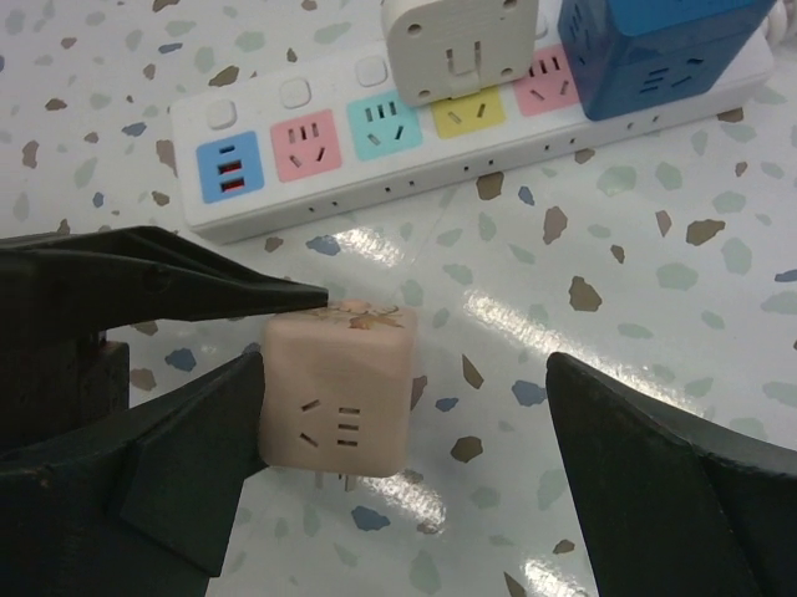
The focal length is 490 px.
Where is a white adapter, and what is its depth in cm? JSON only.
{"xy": [452, 49], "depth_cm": 21.0}
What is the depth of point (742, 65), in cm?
22.8
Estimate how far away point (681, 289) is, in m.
0.24
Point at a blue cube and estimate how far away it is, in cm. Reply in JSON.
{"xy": [640, 55], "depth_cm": 18.7}
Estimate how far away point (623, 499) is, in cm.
9.6
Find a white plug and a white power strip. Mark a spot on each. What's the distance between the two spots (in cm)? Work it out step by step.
White plug: at (339, 360), depth ≈ 17.5 cm
White power strip: at (278, 149), depth ≈ 25.2 cm
Offset in the image plane ≈ 10.9 cm
Depth offset = 25.2 - 17.5 = 7.7 cm
Distance = sqrt(offset in the image plane^2 + depth offset^2) = sqrt(10.9^2 + 7.7^2) = 13.3 cm
